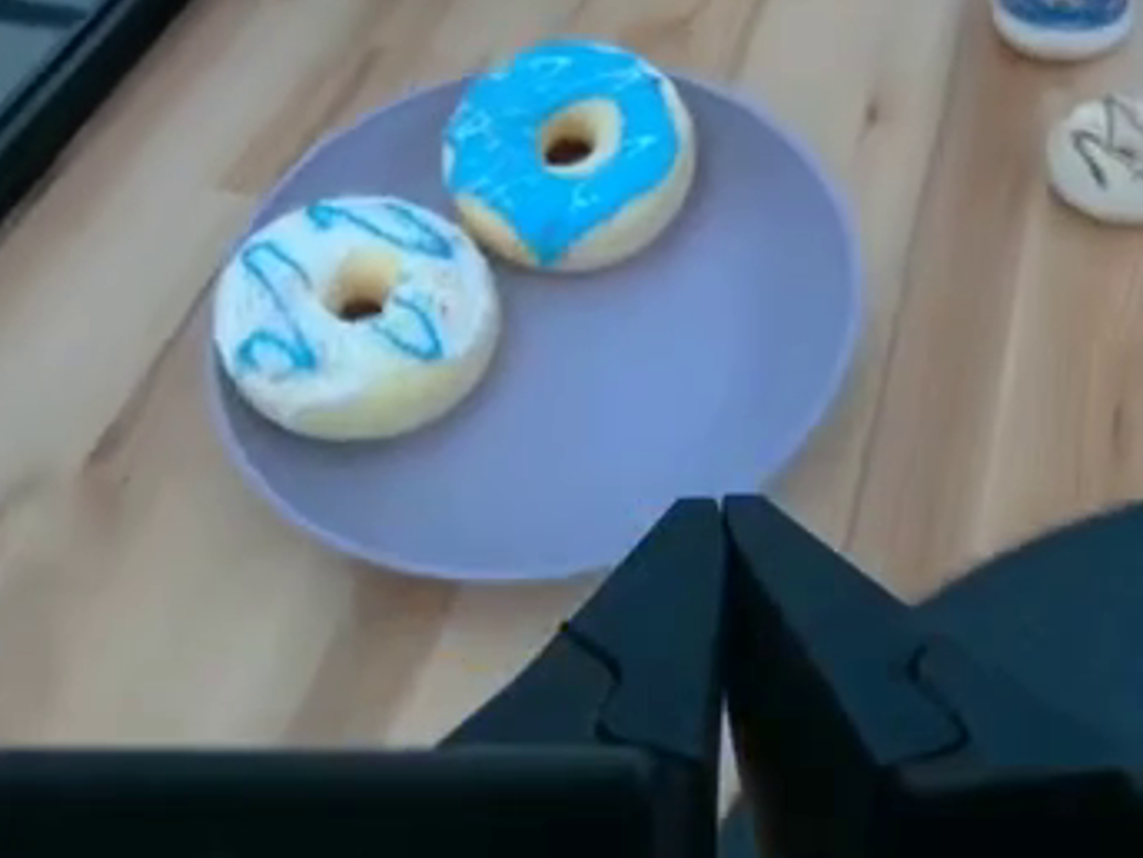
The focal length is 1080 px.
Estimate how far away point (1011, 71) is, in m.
0.40
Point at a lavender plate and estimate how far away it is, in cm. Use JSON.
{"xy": [656, 397], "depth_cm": 32.1}
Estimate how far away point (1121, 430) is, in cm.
30.7
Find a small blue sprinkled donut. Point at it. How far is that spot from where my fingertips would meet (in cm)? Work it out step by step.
Where the fingertips would meet: at (729, 553), depth: about 11.0 cm
Small blue sprinkled donut: at (1061, 1), depth: about 39.7 cm
Ahead = object depth - fingertip depth = 39.7 - 11.0 = 28.7 cm
Right of the fingertips: about 15.0 cm
Down from the fingertips: about -15.4 cm
Distance = sqrt(ahead^2 + right^2 + down^2) = sqrt(28.7^2 + 15.0^2 + (-15.4)^2) = 35.9 cm
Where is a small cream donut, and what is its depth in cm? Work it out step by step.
Pixel: (360, 314)
Edges: (214, 319), (500, 319)
Size in pixels = 500 - 214 = 286 px
Actual size: about 8.2 cm
Depth = focal length * actual size / size in pixels = 1080 * 8.2 / 286 = 31.0 cm
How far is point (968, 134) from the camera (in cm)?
38.1
